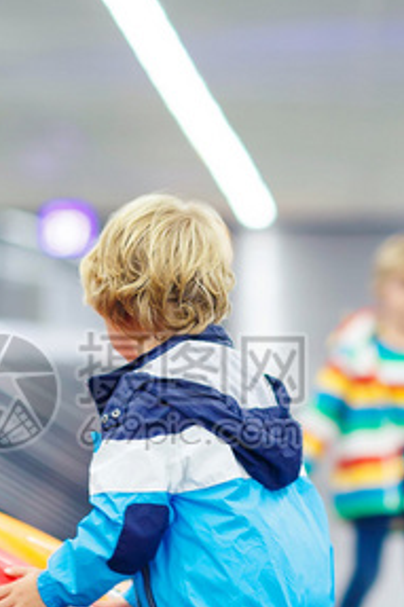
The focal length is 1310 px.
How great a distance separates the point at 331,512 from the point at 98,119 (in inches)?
216

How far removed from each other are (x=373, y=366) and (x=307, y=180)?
13.7 m

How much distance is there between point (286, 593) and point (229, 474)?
213mm

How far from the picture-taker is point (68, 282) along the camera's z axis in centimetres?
1644

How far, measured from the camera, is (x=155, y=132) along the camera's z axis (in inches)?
575

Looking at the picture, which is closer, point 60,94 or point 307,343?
point 60,94

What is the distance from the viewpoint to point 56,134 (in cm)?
1506

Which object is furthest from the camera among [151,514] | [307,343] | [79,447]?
[307,343]

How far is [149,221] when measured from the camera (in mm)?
2179

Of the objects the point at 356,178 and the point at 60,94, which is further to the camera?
the point at 356,178

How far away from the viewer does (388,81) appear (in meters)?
11.8

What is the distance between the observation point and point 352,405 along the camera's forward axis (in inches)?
185

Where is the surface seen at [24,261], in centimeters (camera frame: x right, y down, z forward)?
(-212, -51, 1563)

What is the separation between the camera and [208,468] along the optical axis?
205cm

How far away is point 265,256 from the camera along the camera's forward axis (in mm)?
23827

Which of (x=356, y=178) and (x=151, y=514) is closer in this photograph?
(x=151, y=514)

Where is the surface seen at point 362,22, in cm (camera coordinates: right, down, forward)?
(116, -203, 976)

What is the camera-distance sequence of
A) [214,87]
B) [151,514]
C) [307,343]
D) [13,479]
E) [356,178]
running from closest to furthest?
[151,514] → [13,479] → [214,87] → [356,178] → [307,343]

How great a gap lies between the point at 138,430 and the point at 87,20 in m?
8.18

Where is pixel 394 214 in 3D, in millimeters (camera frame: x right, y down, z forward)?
(3245, -1490, 22617)

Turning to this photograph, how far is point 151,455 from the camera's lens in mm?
1998

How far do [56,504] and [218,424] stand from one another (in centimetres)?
268

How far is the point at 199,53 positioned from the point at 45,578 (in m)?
8.94
